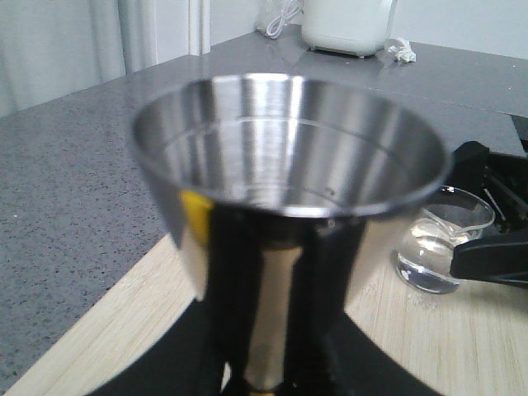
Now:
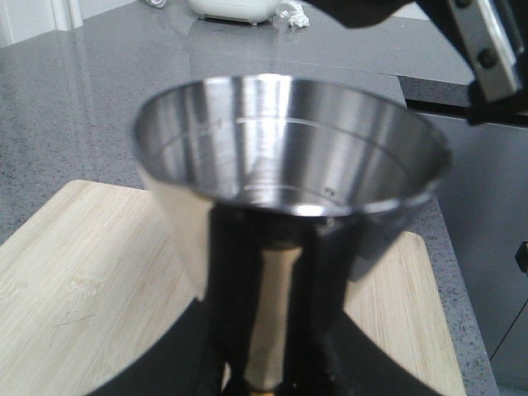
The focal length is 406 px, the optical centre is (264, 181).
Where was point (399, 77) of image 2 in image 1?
[512, 117]
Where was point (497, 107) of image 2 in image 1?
moved
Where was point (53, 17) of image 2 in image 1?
[188, 43]
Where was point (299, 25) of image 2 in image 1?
[406, 60]
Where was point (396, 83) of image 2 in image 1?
[509, 122]
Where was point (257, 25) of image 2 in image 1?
[364, 58]
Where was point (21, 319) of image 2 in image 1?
hidden
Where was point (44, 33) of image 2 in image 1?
[179, 56]
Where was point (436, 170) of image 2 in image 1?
on the gripper
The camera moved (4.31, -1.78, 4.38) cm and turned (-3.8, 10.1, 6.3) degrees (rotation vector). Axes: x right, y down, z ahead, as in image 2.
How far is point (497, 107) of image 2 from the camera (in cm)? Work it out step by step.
Same point in image 1: it moved, so can't triangulate
Depth: about 9.8 cm
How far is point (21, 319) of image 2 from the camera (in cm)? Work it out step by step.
Same point in image 1: hidden, so can't triangulate
Depth: about 21.6 cm
